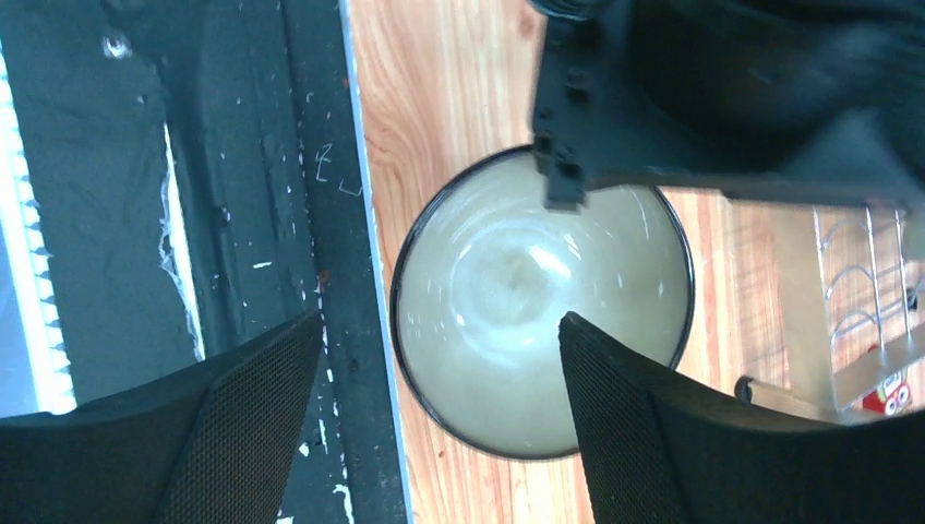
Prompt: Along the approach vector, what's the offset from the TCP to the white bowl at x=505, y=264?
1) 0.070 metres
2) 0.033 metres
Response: 1

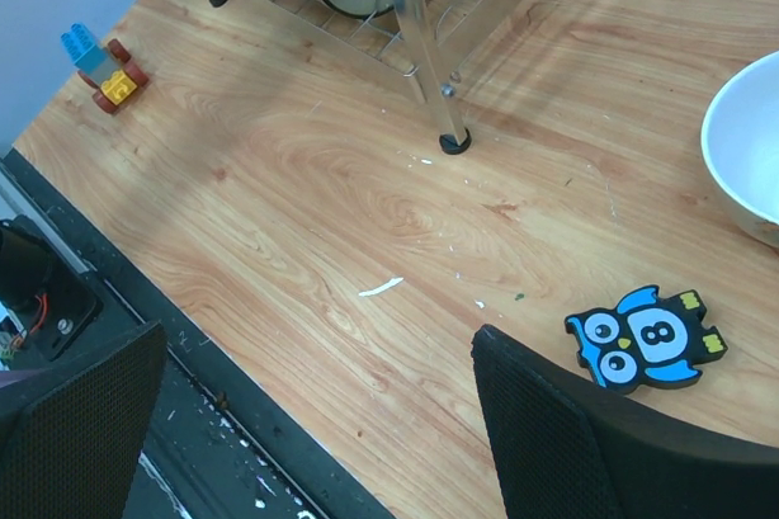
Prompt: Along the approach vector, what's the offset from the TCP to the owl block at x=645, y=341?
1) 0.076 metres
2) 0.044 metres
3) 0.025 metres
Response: 1

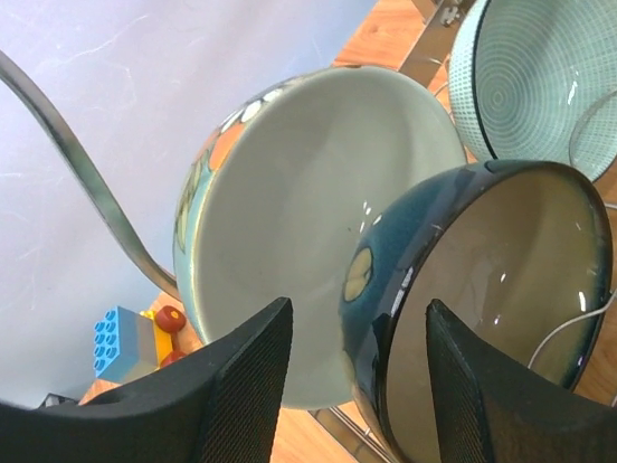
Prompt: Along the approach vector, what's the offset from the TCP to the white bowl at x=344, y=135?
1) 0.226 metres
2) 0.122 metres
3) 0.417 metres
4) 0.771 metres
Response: 2

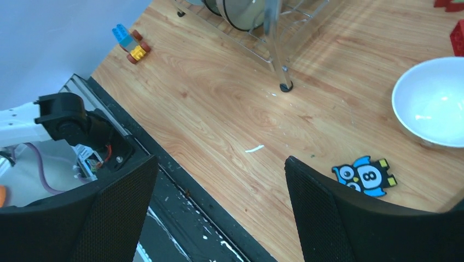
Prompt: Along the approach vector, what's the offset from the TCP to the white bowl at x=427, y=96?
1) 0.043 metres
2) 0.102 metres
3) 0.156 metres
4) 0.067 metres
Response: 3

